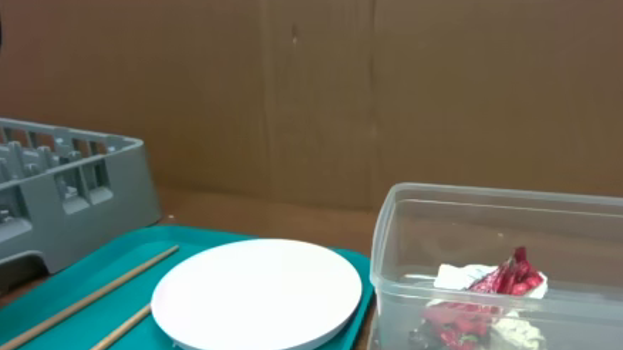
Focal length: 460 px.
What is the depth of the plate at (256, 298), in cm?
39.8
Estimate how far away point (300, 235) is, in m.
0.578
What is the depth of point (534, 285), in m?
0.396
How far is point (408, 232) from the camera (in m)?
0.451
